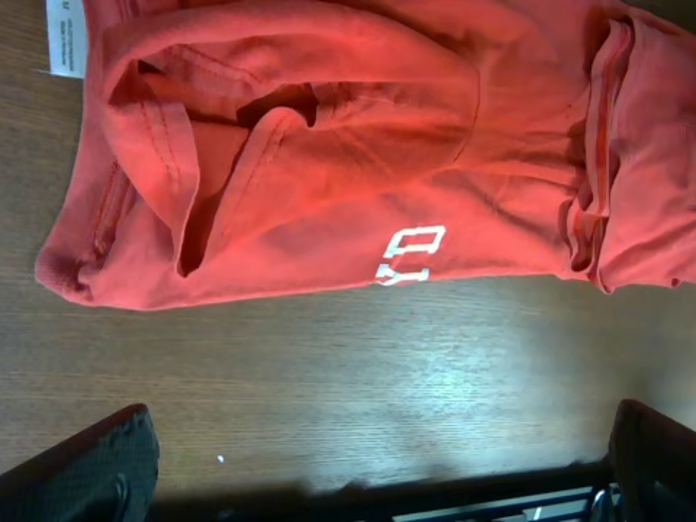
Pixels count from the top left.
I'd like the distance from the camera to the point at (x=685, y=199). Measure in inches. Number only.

13.7

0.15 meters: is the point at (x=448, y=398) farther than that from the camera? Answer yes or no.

Yes.

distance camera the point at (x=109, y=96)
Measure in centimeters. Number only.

18.3

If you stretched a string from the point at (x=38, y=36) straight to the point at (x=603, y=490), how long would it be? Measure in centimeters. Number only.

51.7

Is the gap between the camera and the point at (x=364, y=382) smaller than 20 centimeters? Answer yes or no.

No.

